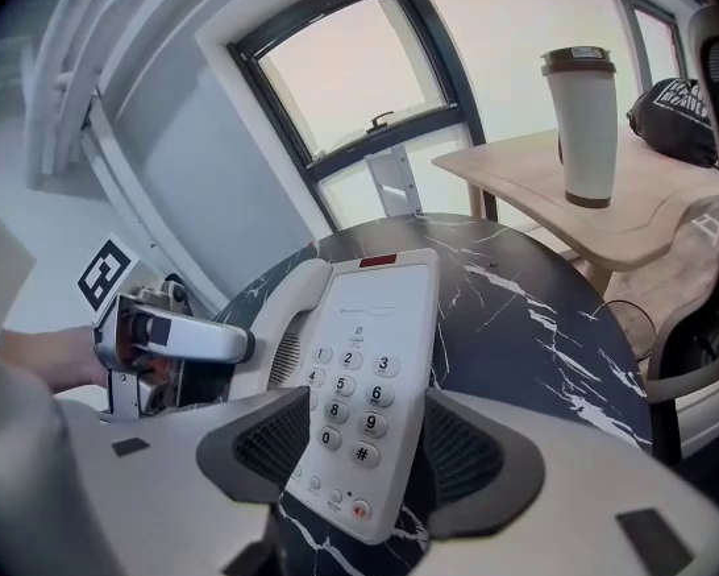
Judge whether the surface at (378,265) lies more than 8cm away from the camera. yes
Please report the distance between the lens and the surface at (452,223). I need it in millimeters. Roughly 318mm from the viewpoint.
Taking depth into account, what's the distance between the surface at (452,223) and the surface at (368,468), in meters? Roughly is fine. Approximately 0.35m.
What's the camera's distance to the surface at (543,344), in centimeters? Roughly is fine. That's 12cm.
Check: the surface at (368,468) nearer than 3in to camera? no
